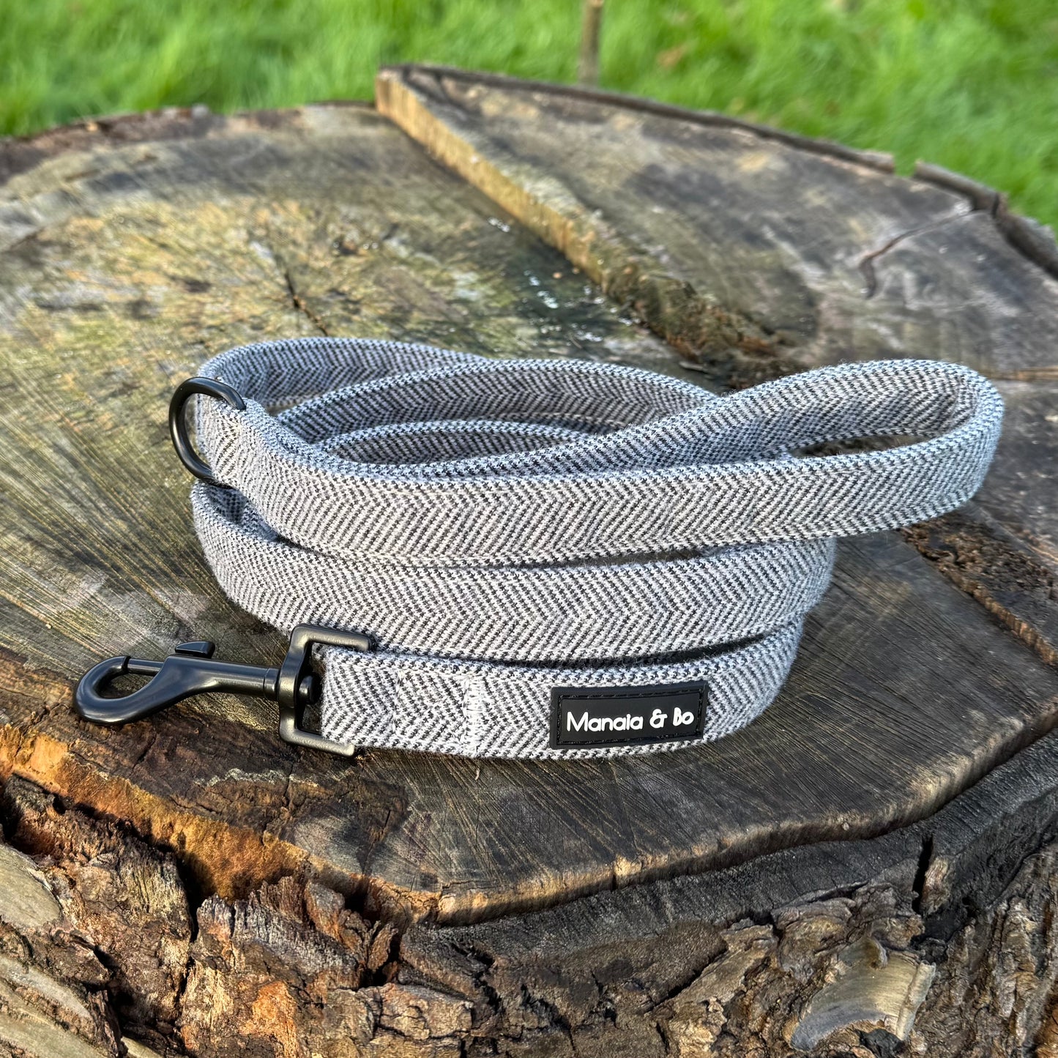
Along the camera's viewing axis, the metal loop hardware near column 220, row 677 is 45.4 cm out.
The black d-ring is at a depth of 50.2 cm.
Looking through the camera, the spot at column 759, row 886 is about 43.8 cm away.
Relative to the camera, the leather brand label sits at a depth of 45.6 cm.
The coiled leash near column 541, row 535 appears at a camera distance of 46.4 cm.
The scene depth at the spot at column 396, row 782 is 45.2 cm.
The photo places the spot at column 335, row 625 at a depth of 47.1 cm.
From where the picture was taken, the spot at column 199, row 739 is about 45.7 cm away.
